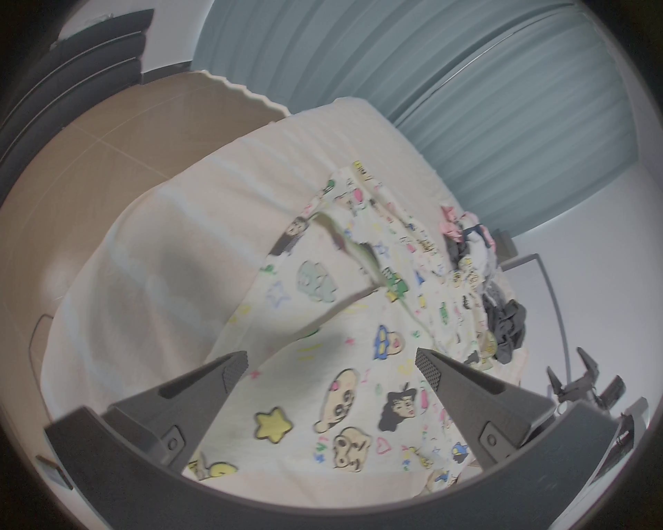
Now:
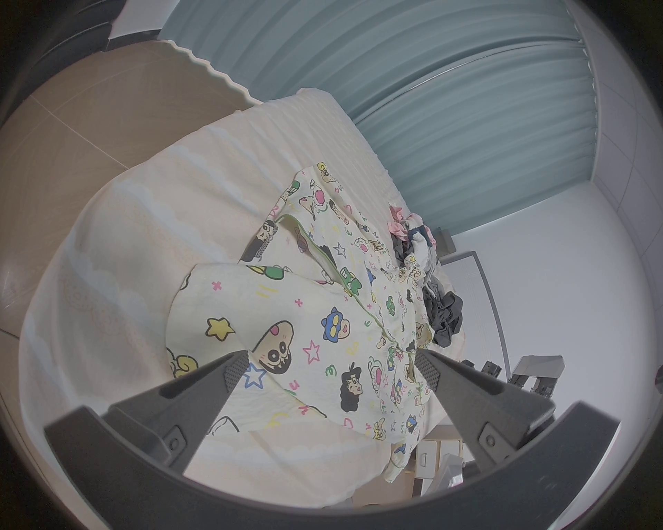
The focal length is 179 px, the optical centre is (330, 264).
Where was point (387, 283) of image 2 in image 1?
[439, 287]
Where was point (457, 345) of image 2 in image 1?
[518, 362]
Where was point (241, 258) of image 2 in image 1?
[270, 252]
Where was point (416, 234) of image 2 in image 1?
[472, 234]
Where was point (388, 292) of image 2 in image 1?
[441, 297]
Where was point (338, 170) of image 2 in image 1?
[378, 170]
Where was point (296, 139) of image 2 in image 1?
[331, 143]
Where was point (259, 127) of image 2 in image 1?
[292, 134]
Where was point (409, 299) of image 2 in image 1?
[466, 306]
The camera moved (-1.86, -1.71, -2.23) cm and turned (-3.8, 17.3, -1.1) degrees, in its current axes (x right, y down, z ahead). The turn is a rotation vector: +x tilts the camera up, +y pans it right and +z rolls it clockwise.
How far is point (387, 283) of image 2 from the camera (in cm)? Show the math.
In image 1: (439, 287)
Lens distortion: too large to triangulate
Depth ≈ 39.8 cm
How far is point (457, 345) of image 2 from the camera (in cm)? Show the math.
In image 1: (518, 362)
Lens distortion: too large to triangulate
Depth ≈ 105.5 cm
